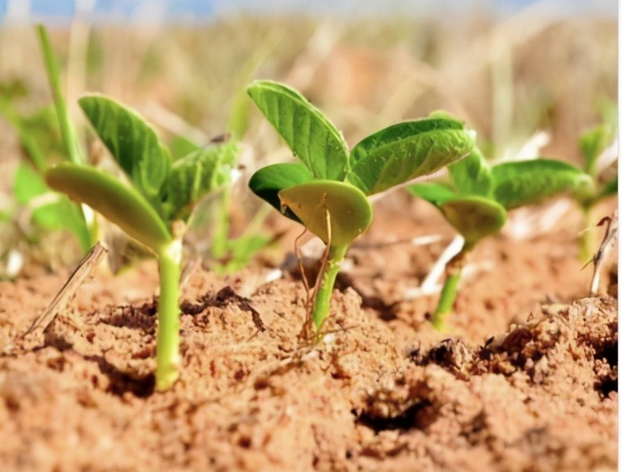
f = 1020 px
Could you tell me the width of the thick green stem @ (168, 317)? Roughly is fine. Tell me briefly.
3 mm
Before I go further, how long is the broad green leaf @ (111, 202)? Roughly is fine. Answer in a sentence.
I'd put the broad green leaf @ (111, 202) at 22 mm.
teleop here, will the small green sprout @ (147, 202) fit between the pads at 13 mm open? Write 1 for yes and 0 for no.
0
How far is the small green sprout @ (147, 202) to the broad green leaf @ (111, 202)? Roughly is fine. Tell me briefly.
About 8 mm apart.
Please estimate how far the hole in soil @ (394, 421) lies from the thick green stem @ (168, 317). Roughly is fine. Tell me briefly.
About 42 mm.
